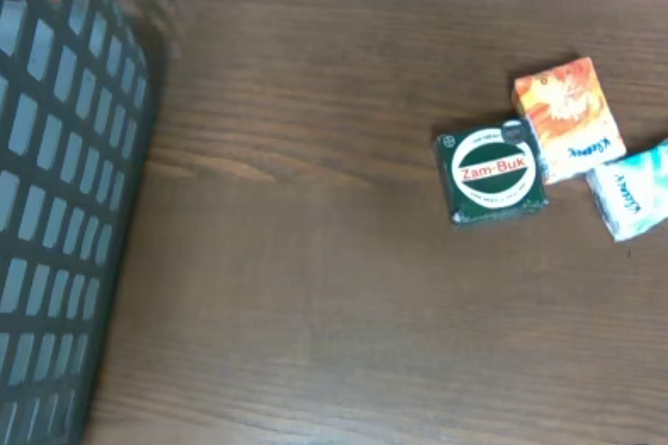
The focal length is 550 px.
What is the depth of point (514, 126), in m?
0.375
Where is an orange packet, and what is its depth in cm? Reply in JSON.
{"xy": [558, 94], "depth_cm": 37.2}
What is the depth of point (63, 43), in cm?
26.6
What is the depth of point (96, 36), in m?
0.294
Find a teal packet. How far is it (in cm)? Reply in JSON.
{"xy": [660, 182], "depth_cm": 35.4}
